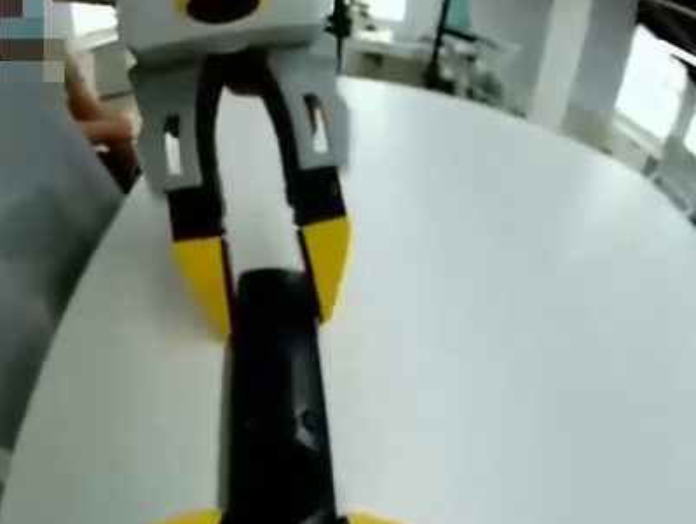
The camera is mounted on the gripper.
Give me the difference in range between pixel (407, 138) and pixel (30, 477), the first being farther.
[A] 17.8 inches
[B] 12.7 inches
[B] 12.7 inches
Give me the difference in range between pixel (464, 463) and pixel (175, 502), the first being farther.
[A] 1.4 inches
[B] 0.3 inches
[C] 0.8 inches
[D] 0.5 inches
[A] 1.4 inches
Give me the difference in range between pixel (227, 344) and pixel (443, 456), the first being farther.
0.9 inches
